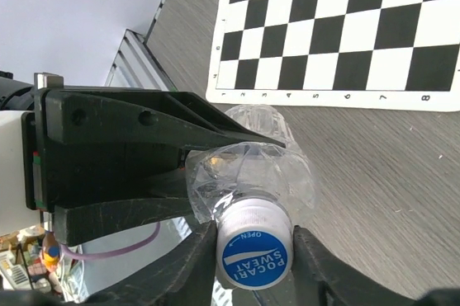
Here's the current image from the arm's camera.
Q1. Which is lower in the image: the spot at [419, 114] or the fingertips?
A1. The fingertips.

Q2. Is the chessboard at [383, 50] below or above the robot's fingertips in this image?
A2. Above.

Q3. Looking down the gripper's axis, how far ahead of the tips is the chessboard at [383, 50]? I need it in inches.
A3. 8.6

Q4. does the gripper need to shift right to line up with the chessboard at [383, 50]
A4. Yes.

